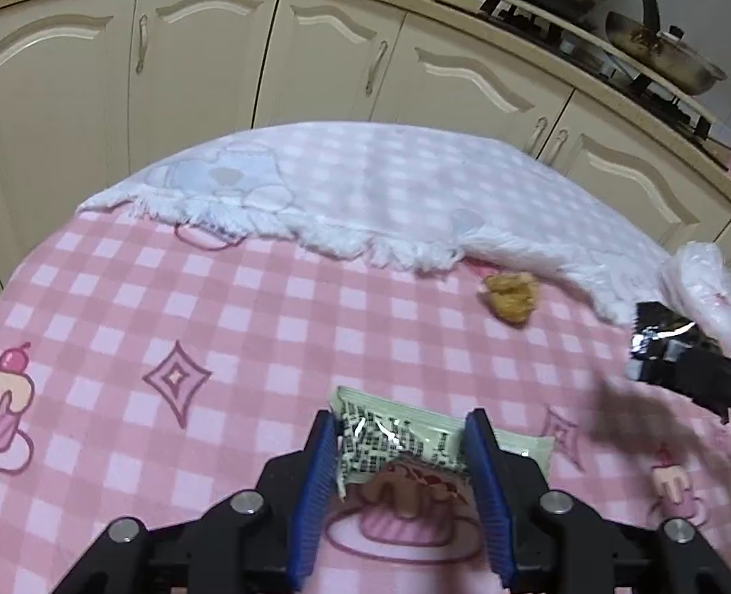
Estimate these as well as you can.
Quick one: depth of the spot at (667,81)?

From the lens, the spot at (667,81) is about 64.3 cm away.

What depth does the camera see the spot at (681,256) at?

The z-distance from the camera to the spot at (681,256) is 27.5 cm.

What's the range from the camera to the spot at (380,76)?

The z-distance from the camera to the spot at (380,76) is 90.9 cm.

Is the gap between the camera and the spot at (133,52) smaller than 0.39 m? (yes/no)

no

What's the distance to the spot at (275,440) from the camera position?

The camera is separated from the spot at (275,440) by 13.6 cm.

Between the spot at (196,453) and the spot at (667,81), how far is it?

Measured in 3D, the distance from the spot at (667,81) to the spot at (196,453) is 100.8 cm.

